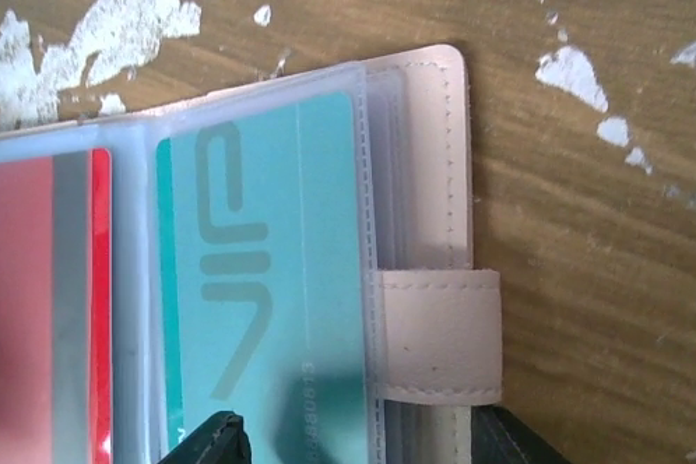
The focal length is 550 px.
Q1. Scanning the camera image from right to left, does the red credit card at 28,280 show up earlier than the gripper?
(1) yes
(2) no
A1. 2

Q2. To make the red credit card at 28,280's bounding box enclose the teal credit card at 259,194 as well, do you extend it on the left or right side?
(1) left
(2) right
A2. 2

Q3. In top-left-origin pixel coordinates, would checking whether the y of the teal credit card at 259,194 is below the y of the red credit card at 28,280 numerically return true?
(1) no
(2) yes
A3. 2

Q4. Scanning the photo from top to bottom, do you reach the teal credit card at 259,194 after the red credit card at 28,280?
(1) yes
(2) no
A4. 2

